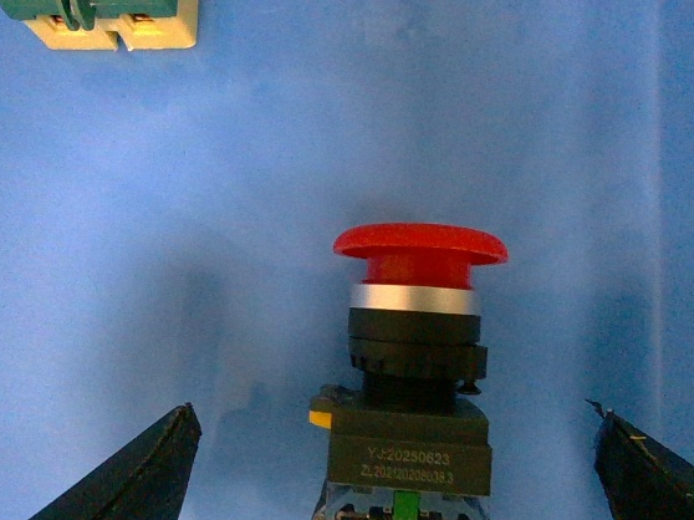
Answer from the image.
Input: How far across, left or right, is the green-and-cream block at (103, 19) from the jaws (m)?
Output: 0.071 to the left
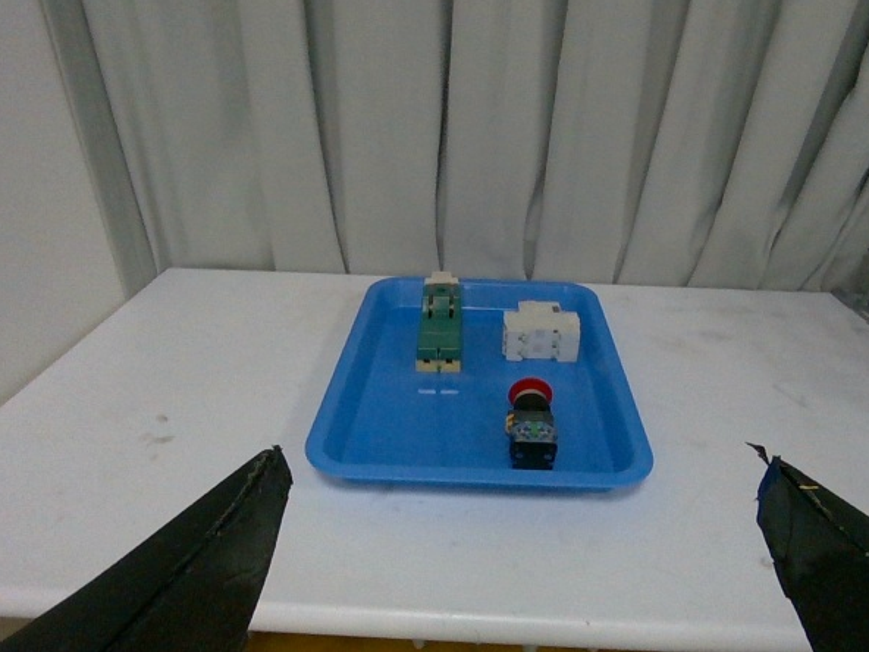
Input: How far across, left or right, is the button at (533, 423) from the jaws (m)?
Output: 0.047 to the right
